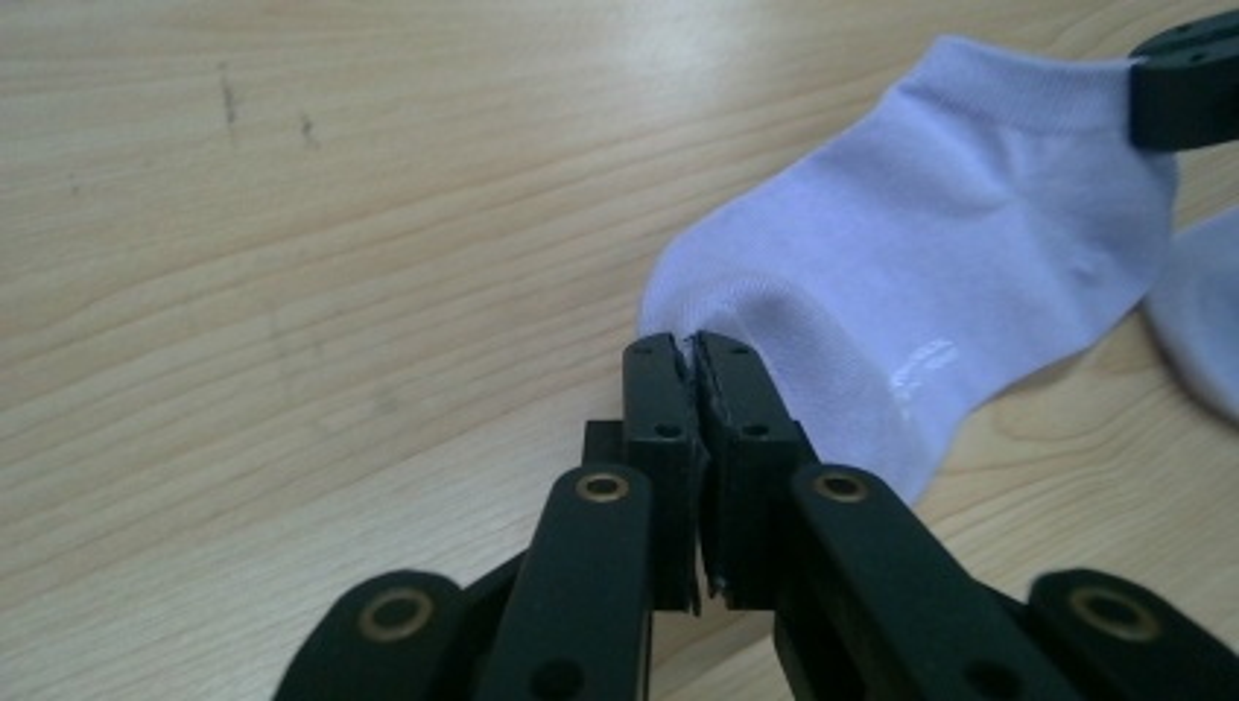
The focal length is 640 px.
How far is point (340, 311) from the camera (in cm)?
16.2
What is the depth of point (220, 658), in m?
0.12
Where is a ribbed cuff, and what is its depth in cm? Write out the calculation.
Position in the image: (1035, 94)
Opposite edges: (1008, 124), (1018, 54)
Size in the image = sqrt((1018 - 1008)^2 + (124 - 54)^2) = 71 px
Physical size ≈ 1.7 cm
Depth = focal length * physical size / size in the image = 640 * 1.7 / 71 = 15.3 cm
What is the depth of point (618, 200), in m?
0.19
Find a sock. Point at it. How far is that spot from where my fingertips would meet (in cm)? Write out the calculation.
Where the fingertips would meet: pixel (677, 387), depth ≈ 11.2 cm
Sock: pixel (945, 252), depth ≈ 17.1 cm
Forward = object depth - fingertip depth = 17.1 - 11.2 = 5.9 cm
Right of the fingertips ≈ 7.9 cm
Down from the fingertips ≈ -3.3 cm
Straight-line distance = sqrt(forward^2 + right^2 + down^2) = sqrt(5.9^2 + 7.9^2 + (-3.3)^2) = 10.4 cm
